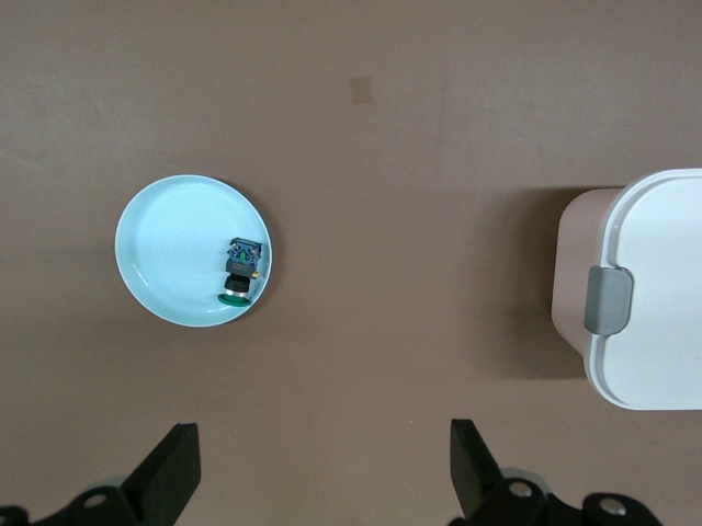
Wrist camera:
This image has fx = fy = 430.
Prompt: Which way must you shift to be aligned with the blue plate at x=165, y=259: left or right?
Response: left

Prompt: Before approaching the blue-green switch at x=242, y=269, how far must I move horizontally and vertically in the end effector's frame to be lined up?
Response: 12.1 cm to the left and 3.1 cm up

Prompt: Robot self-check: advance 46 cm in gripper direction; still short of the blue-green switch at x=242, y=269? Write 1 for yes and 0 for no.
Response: 0

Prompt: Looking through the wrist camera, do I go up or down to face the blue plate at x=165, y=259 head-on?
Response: up

